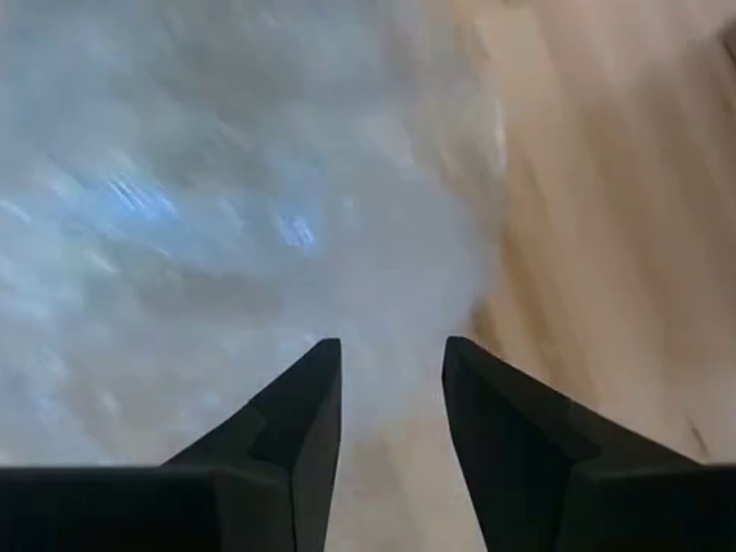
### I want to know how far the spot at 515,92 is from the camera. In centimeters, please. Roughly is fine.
The range from the camera to the spot at 515,92 is 30 centimeters.

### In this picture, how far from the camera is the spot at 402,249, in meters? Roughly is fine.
From the viewpoint of this photo, the spot at 402,249 is 0.26 meters away.

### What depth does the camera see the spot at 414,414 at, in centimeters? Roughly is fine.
The z-distance from the camera to the spot at 414,414 is 24 centimeters.

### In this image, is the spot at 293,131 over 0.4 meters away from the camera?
no

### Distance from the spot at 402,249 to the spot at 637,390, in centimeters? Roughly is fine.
The estimated distance from the spot at 402,249 to the spot at 637,390 is 16 centimeters.

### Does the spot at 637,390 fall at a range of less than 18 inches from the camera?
yes

